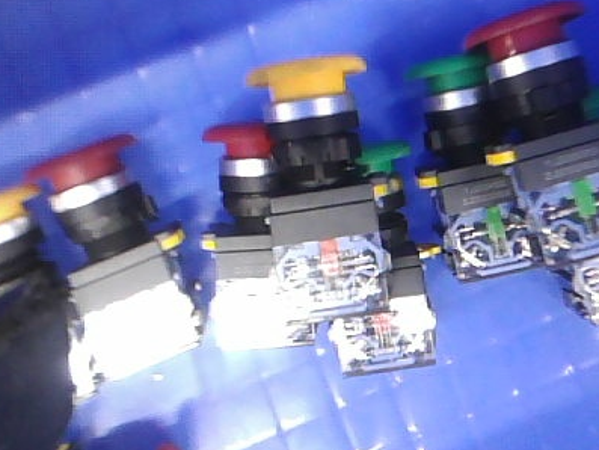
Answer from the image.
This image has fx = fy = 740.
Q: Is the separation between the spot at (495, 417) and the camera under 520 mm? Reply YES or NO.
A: YES
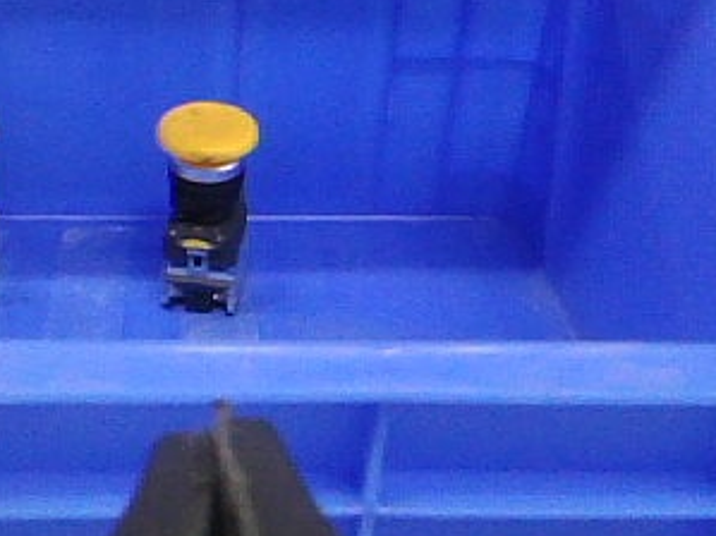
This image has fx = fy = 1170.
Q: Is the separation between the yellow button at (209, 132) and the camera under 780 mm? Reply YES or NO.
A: YES
